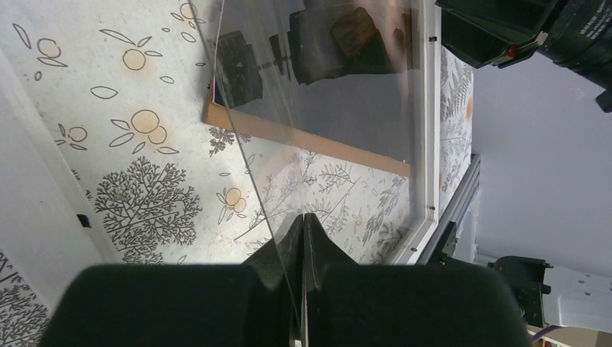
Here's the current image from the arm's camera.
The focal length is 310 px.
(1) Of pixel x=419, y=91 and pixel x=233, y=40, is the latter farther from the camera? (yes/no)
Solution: No
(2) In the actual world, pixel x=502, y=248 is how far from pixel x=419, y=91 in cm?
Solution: 64
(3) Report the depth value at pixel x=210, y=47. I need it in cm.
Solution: 14
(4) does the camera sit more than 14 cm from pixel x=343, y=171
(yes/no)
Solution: Yes
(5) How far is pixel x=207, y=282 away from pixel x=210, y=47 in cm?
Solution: 14
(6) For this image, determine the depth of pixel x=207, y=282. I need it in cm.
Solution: 3
